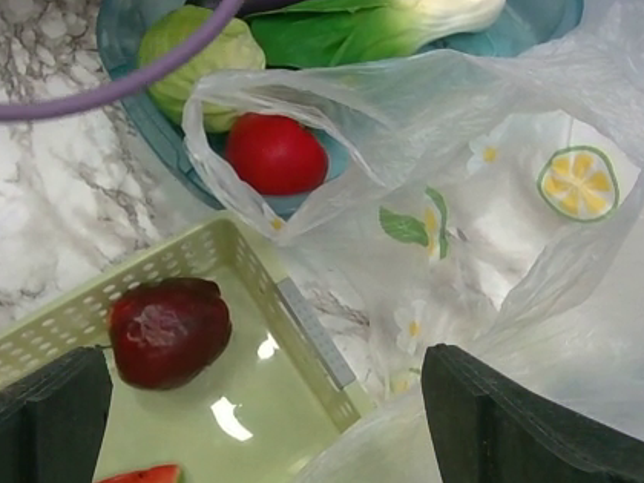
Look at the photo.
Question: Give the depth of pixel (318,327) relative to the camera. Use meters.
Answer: 0.387

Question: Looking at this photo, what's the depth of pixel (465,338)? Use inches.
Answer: 17.9

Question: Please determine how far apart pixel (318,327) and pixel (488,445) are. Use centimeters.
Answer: 28.2

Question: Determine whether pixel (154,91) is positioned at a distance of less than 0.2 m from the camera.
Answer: no

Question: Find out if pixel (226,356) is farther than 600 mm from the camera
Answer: no

